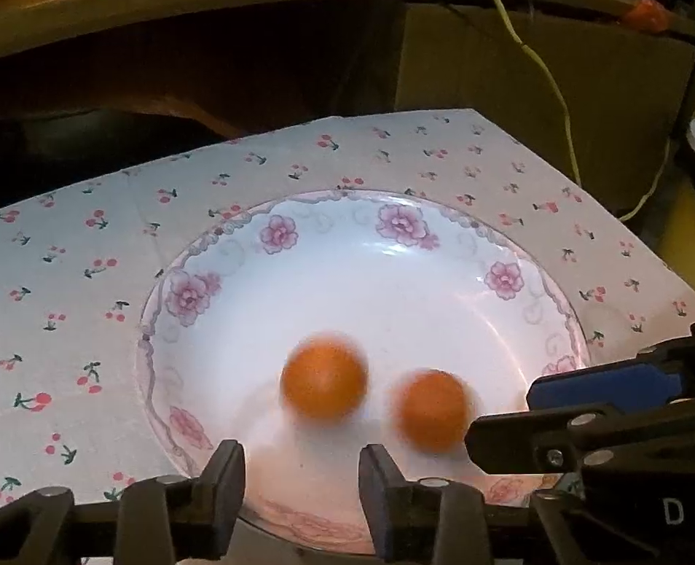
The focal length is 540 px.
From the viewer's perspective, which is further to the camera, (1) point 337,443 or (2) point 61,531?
(1) point 337,443

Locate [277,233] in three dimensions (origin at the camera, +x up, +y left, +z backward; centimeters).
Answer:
(2.4, 3.3, -26.1)

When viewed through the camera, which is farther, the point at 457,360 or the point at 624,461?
the point at 457,360

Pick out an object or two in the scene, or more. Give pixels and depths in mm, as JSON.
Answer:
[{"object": "white flower-rimmed plate", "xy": [190, 290], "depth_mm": 227}, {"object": "cloth", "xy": [8, 334], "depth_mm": 227}]

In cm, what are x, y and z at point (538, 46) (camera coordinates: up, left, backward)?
(20.8, -16.9, -42.3)

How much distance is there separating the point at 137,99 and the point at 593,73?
417 mm

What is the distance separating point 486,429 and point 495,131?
31.0 centimetres

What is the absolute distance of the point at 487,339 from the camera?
0.242 metres

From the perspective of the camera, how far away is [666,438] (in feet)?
0.294

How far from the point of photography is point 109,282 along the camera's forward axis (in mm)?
259

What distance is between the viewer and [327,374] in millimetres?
196

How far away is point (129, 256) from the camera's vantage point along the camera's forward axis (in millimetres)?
274

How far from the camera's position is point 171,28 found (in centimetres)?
39.8

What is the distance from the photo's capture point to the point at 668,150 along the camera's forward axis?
60.8cm

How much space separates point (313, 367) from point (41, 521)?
0.131 metres

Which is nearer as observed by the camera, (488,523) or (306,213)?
(488,523)

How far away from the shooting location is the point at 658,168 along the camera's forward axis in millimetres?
615
